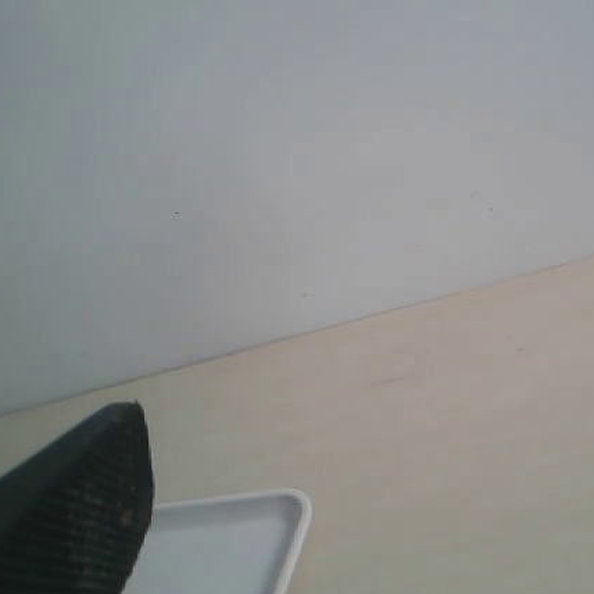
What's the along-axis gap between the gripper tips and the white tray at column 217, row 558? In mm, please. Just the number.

254

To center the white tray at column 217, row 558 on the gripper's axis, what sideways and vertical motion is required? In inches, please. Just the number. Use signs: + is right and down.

(-4.1, 10.5)

